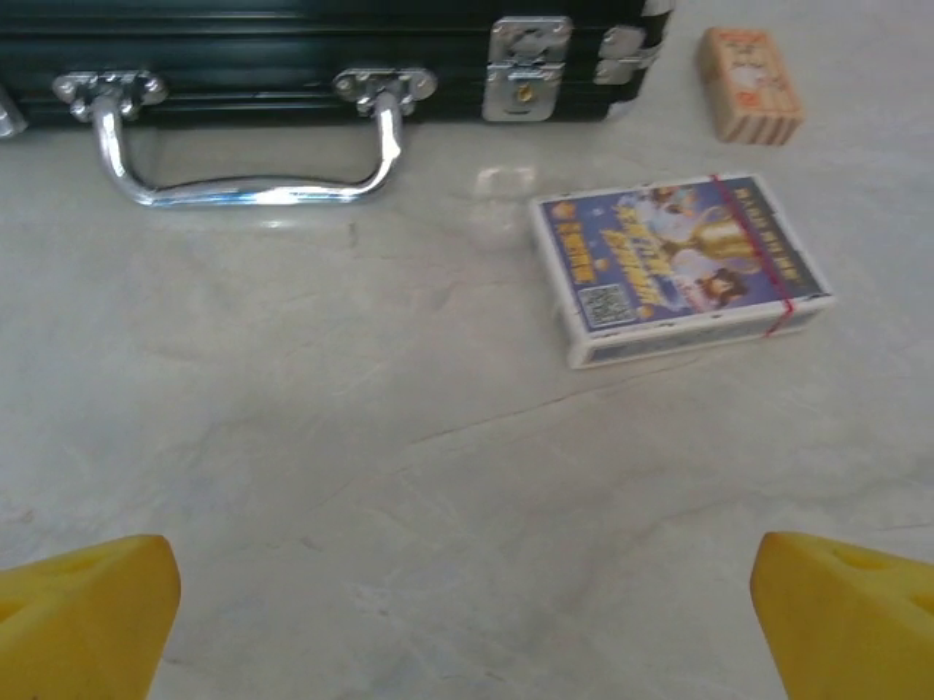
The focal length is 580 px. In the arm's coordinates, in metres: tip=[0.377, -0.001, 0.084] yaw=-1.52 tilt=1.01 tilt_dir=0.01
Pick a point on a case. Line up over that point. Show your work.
Case: pixel (292, 59)
Where the gripper would land: (445, 618)
Error right in the image ≈ -0.056 m
Error up in the image ≈ 0.168 m
Image right, in the arm's axes = (cos(yaw), sin(yaw)) = (cos(-1.52), sin(-1.52)) = (0.051, -0.999)
Image up, in the arm's axes = (-sin(yaw), cos(yaw)) = (0.999, 0.051)
Move = error right * image right + error up * image up = -0.056 * (0.051, -0.999) + 0.168 * (0.999, 0.051) = (0.165, 0.065) m
Goal = tip + move = (0.377, -0.001) + (0.165, 0.065) = (0.542, 0.064) m
Length of the move = sqrt(0.165^2 + 0.065^2) = 0.177 m
Lined up to begin with (within 0.02 m)? 0.177 >= 0.02, so no
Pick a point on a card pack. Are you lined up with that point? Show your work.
Card pack: pixel (679, 270)
Where the gripper would land: (445, 618)
Error right in the image ≈ 0.074 m
Error up in the image ≈ 0.100 m
Image right, in the arm's axes = (cos(yaw), sin(yaw)) = (cos(-1.52), sin(-1.52)) = (0.051, -0.999)
Image up, in the arm's axes = (-sin(yaw), cos(yaw)) = (0.999, 0.051)
Move = error right * image right + error up * image up = 0.074 * (0.051, -0.999) + 0.100 * (0.999, 0.051) = (0.104, -0.069) m
Goal = tip + move = (0.377, -0.001) + (0.104, -0.069) = (0.481, -0.070) m
Length of the move = sqrt(0.104^2 + (-0.069)^2) = 0.125 m
Lined up (within 0.02 m)? 0.125 >= 0.02, so no
